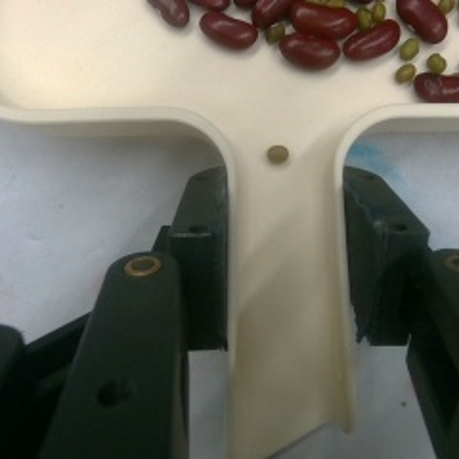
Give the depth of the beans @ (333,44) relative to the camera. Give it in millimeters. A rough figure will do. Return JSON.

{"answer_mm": 101}

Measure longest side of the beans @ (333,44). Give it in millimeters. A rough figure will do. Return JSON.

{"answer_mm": 15}

